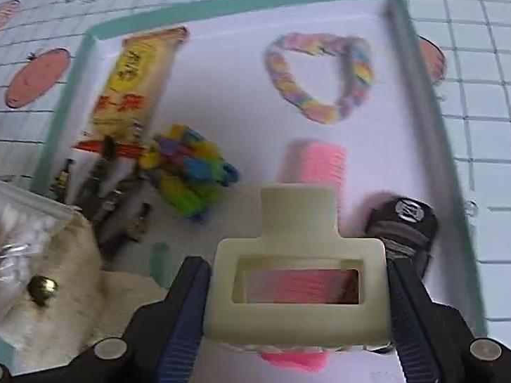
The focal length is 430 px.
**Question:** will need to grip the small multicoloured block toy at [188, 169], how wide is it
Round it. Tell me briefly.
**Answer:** That'd be about 0.04m.

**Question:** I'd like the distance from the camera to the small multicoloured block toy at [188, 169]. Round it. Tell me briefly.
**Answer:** Somewhere near 0.20m.

